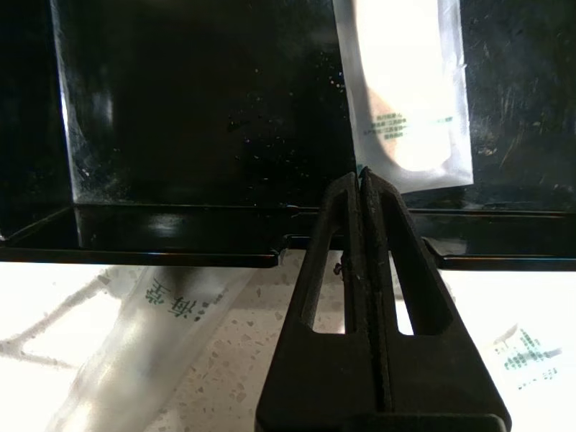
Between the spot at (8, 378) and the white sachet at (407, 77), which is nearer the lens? The white sachet at (407, 77), I think.
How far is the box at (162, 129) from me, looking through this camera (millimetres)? It's 162 millimetres away.
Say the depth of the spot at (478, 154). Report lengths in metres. Approximately 0.15 metres.
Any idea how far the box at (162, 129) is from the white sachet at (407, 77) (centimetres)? They're about 8 centimetres apart.
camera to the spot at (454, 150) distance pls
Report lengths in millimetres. The camera is 151 millimetres from the spot at (454, 150).
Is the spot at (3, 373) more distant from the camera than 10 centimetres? Yes.
